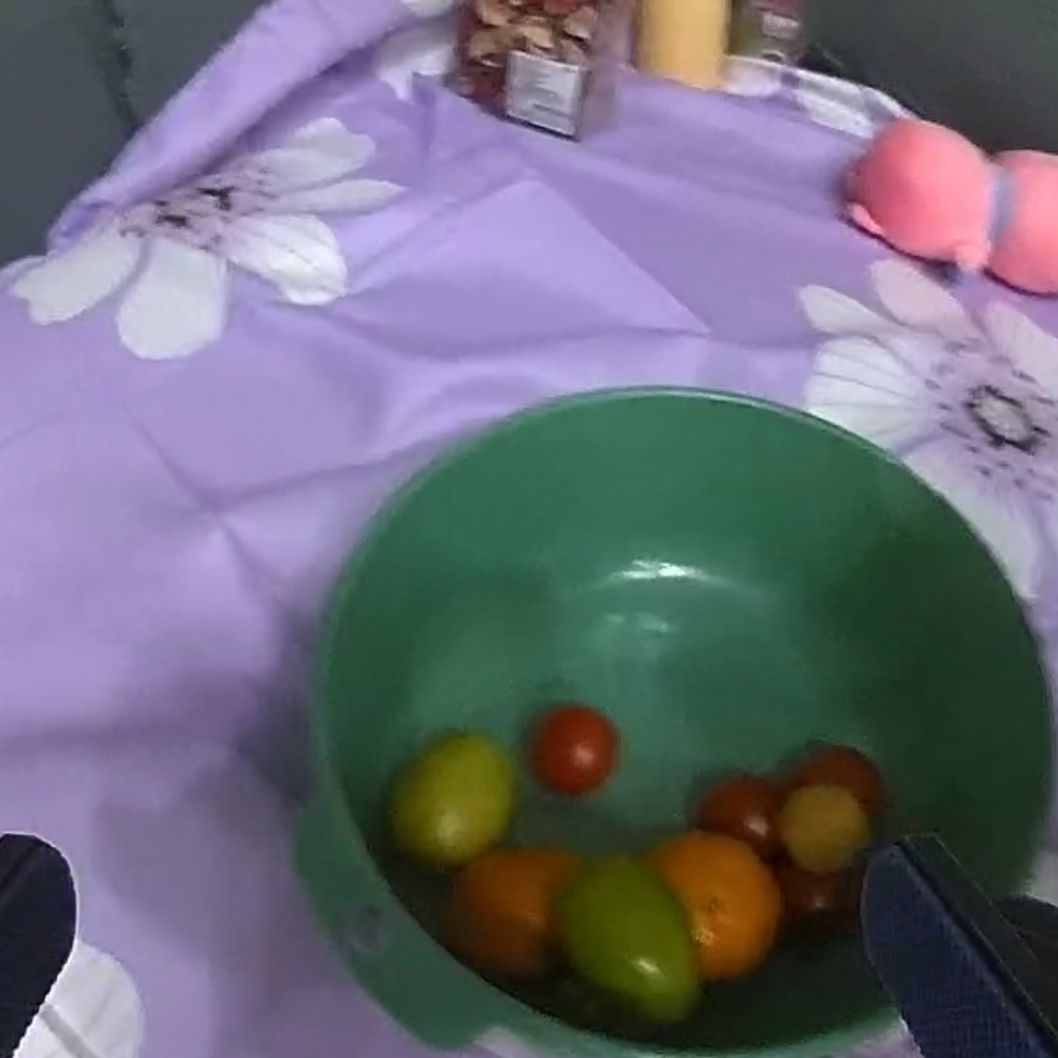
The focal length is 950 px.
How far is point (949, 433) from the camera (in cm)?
40.8
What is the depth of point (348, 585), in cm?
25.0
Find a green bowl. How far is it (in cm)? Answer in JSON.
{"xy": [715, 570], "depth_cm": 32.5}
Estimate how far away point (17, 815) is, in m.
0.256
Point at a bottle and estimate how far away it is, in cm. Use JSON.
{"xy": [775, 0], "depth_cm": 59.3}
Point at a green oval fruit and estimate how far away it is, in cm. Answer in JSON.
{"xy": [450, 806], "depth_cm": 26.0}
